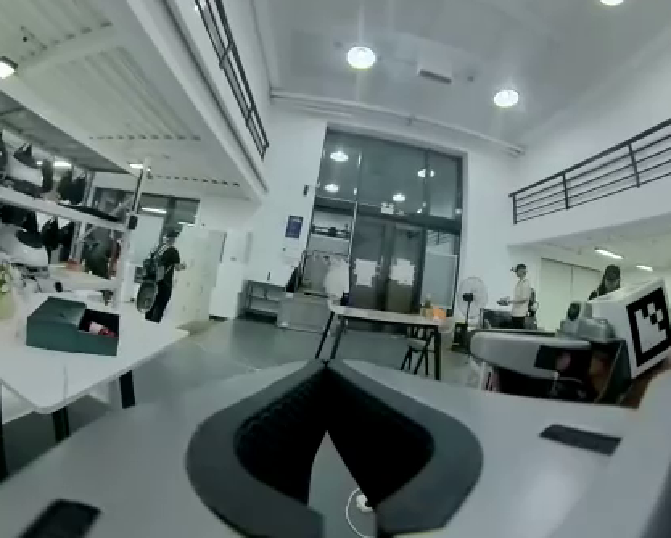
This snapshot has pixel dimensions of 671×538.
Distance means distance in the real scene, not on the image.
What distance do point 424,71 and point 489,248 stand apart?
12.829 ft

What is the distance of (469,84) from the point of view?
146.18 inches

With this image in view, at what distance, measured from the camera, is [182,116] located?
209.9 cm

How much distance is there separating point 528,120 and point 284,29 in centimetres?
550.3

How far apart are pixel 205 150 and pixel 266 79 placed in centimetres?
226.5

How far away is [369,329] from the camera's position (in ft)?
16.671

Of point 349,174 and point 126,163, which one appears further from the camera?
point 349,174

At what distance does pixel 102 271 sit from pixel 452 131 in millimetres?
8119

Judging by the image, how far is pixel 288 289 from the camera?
4514 mm

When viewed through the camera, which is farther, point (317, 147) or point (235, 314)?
point (317, 147)

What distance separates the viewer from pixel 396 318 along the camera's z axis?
261.4 cm

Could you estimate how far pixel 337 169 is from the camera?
4933mm

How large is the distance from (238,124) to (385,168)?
352.0 centimetres

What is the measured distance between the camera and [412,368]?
2914 millimetres

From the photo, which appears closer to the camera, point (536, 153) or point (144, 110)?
point (144, 110)

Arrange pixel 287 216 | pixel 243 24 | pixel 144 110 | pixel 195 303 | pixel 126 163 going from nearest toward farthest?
pixel 126 163
pixel 144 110
pixel 243 24
pixel 195 303
pixel 287 216

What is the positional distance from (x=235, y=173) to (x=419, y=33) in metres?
3.845

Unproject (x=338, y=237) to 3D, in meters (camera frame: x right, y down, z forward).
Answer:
(0.066, -0.635, 4.907)

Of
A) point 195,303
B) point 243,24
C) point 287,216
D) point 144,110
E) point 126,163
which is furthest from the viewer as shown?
point 287,216

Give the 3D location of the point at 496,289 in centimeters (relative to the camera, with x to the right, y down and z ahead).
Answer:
(359.8, 50.9, 498.1)

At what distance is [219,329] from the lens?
351.9cm

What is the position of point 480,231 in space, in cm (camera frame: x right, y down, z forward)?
(324.8, -79.0, 500.1)

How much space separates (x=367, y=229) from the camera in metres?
5.020
